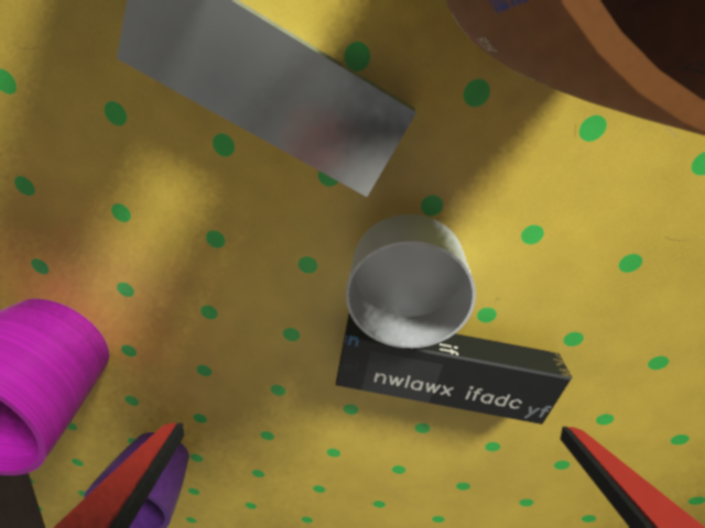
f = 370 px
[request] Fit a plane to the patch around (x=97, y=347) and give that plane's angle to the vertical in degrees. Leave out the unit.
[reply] 10
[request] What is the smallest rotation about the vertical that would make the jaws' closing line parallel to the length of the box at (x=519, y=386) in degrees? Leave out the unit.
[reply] 7
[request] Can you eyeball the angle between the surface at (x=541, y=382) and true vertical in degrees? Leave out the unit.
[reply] 90
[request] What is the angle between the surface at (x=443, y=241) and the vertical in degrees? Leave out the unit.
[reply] 0
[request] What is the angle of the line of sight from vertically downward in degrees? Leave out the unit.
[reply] 30
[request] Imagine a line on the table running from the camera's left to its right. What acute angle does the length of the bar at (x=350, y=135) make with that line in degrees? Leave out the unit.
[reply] 28
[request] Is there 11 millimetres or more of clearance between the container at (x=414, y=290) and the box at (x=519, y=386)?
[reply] No.
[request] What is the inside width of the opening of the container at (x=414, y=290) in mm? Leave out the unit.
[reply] 44
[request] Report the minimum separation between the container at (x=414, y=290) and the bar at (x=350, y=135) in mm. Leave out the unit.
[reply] 15
